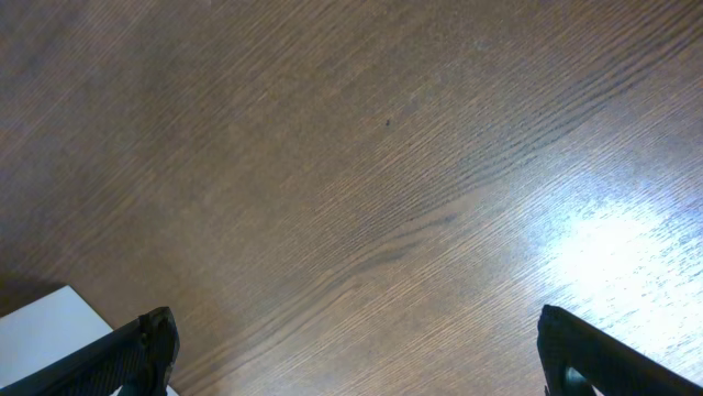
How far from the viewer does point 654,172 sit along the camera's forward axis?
0.27 m

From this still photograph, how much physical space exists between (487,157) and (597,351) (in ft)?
0.72

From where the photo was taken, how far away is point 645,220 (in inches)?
10.80

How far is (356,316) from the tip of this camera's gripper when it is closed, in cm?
22.3

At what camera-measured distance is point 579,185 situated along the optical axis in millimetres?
273

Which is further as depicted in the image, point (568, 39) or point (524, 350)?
point (524, 350)

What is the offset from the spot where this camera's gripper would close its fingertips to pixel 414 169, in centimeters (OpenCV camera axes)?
(5.2, -5.6, 18.6)

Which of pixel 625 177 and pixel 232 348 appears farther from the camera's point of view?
pixel 232 348

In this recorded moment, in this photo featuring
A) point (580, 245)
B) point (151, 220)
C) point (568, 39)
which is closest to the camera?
point (568, 39)

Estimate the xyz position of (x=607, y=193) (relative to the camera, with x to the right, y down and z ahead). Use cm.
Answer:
(20.1, -0.3, 27.3)

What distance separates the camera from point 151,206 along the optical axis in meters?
0.30

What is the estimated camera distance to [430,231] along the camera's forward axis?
0.29 metres

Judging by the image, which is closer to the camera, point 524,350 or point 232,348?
point 524,350

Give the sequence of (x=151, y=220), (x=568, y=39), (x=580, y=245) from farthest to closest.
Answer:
(x=151, y=220) → (x=580, y=245) → (x=568, y=39)

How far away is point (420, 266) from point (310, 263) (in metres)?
0.09

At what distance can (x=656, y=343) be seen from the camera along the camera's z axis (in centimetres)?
29.2

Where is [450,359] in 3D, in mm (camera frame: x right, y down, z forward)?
(89, 141, 308)

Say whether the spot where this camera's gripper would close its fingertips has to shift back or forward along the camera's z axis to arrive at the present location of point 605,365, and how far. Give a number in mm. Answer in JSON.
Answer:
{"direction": "back", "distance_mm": 24}

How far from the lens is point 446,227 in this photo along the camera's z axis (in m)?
0.29

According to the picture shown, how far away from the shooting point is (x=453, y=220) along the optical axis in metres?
0.29

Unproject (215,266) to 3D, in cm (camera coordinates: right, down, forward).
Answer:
(-11.5, 6.1, 30.9)

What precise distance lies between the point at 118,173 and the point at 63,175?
0.05 metres

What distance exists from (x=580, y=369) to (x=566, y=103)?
0.24m

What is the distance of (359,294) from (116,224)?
0.22m

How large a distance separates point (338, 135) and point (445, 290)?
0.15m

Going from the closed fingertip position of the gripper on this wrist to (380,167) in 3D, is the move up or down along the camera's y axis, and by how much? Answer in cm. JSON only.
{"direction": "up", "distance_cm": 5.8}

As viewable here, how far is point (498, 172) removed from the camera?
0.28 m
